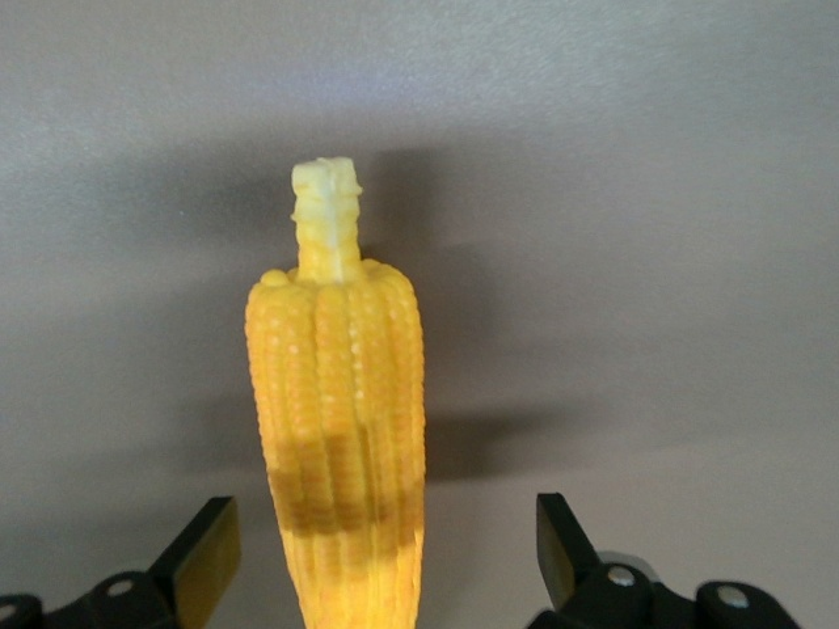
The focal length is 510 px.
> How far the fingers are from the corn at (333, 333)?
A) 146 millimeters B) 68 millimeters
B
